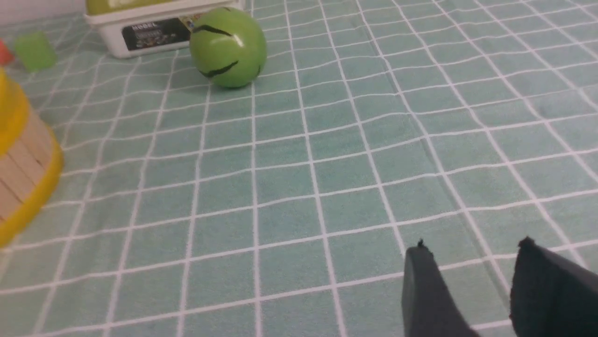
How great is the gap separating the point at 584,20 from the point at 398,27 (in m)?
0.187

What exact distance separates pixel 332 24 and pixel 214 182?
0.902ft

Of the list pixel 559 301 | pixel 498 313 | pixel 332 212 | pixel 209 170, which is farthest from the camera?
pixel 209 170

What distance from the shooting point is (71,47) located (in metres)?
0.596

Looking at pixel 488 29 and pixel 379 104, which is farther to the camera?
pixel 488 29

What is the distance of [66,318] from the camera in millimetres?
281

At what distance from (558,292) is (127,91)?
0.473m

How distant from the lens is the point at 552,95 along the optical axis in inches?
13.98

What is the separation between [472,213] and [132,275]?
23.5cm

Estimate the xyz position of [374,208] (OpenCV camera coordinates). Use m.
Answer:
(0.052, 0.026, 0.298)

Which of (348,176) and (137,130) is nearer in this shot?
(348,176)

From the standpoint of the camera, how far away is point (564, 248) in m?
0.251

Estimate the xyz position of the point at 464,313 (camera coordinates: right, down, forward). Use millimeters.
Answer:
(90, 78, 234)

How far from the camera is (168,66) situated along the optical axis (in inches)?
19.78

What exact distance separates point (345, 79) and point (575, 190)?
0.224 m

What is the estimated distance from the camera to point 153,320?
0.880ft

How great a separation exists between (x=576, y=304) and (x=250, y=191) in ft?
0.858

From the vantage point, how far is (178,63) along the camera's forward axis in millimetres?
506

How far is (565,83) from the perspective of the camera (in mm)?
364

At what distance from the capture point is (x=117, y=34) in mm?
506

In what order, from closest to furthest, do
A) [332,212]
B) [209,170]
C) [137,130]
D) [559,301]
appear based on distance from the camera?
[559,301], [332,212], [209,170], [137,130]

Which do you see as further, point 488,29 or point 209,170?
point 488,29

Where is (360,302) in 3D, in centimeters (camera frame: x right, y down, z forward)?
(3.6, 7.7, 25.0)
